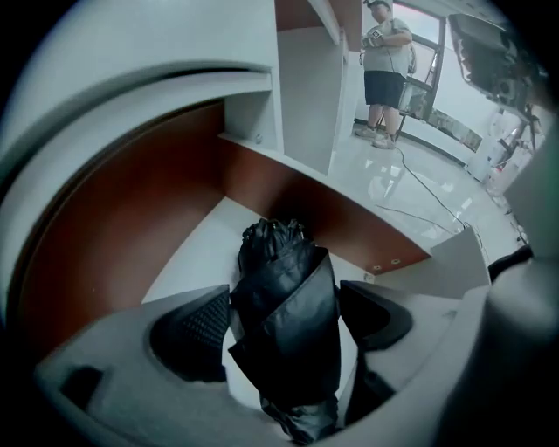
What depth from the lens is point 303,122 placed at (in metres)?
0.499

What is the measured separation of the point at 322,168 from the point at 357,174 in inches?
12.17

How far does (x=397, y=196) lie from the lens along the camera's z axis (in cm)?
62.6

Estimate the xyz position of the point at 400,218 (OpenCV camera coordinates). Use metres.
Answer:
(0.598, -0.015, 0.531)

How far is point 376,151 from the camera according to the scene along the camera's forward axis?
1.000m

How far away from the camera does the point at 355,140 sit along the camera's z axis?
1.146m

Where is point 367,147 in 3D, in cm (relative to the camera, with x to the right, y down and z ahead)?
(83.8, -73.3, 105.4)

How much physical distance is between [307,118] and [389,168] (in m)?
0.796

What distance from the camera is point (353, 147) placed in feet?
3.331

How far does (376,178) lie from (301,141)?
0.560 m

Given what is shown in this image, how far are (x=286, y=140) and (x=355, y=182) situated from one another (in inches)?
18.32

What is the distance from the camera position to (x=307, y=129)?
0.516m

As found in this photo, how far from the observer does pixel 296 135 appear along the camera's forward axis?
55.8 centimetres

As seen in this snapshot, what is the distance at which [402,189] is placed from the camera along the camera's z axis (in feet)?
2.180

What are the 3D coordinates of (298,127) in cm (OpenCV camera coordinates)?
(7.6, -43.4, 52.3)

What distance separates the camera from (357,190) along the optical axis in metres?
0.657
